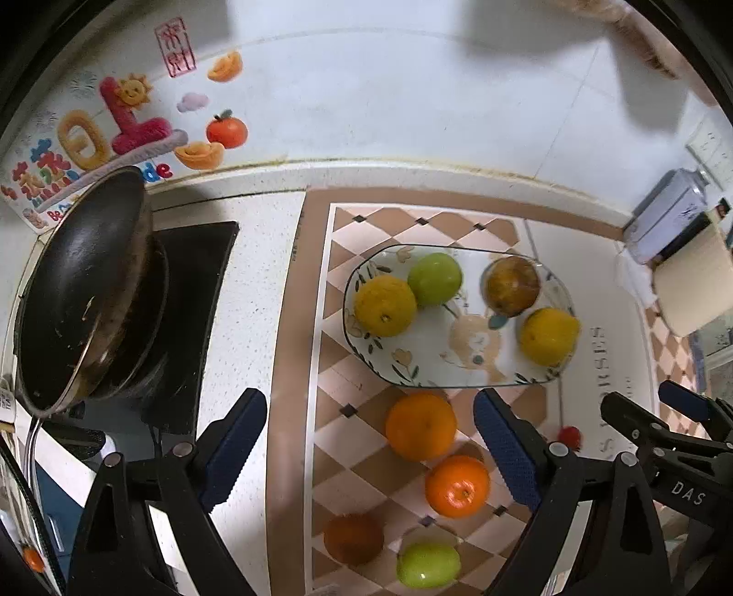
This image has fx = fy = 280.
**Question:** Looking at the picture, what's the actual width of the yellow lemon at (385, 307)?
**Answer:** 5.5 centimetres

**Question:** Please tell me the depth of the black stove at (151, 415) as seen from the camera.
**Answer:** 24.8 centimetres

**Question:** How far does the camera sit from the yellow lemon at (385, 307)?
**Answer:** 24.0 centimetres

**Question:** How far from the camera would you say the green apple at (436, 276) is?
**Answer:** 26.3 centimetres

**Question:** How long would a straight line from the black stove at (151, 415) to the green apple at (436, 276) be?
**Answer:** 36.6 centimetres

